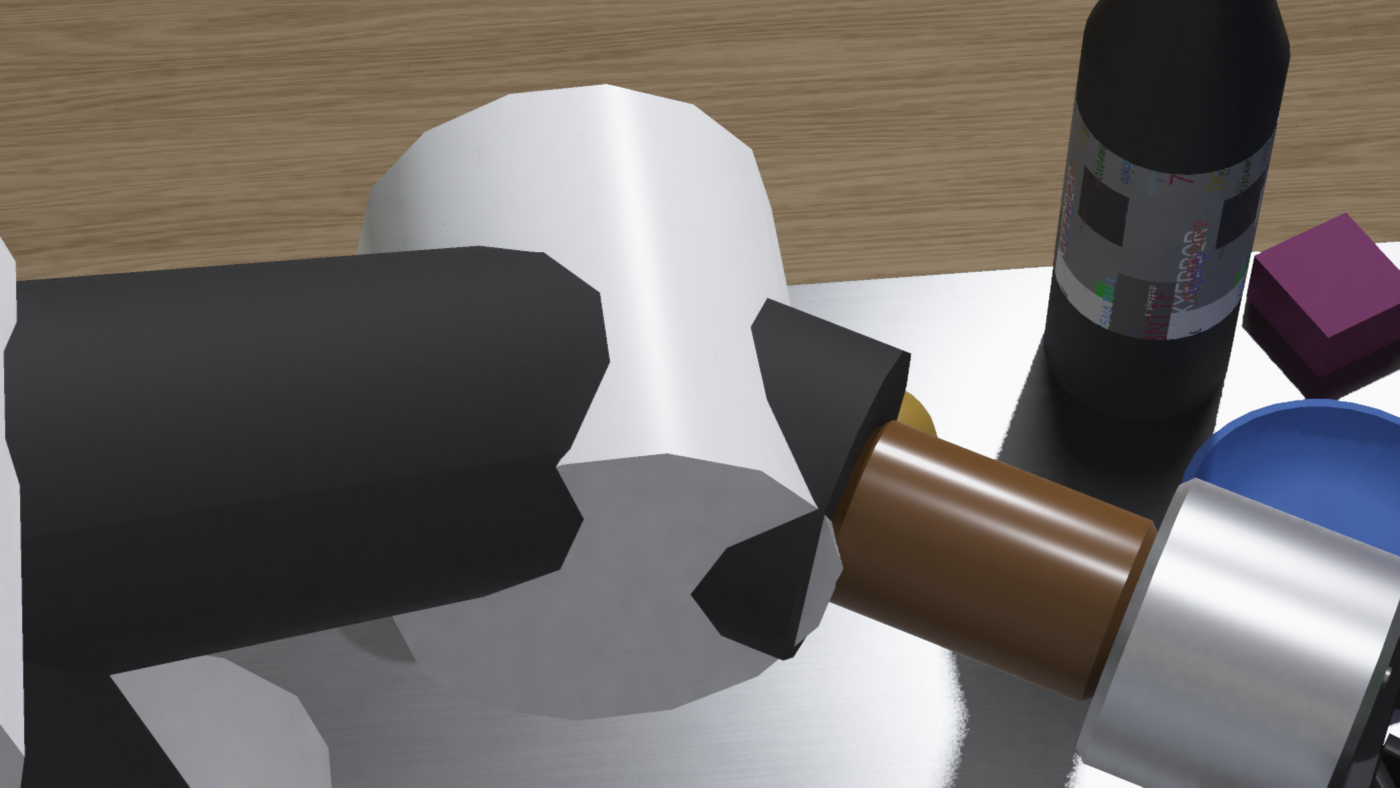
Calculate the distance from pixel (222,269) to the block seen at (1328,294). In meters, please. 0.46 metres
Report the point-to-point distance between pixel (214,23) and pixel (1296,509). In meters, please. 1.27 metres
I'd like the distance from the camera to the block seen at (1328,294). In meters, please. 1.10 metres
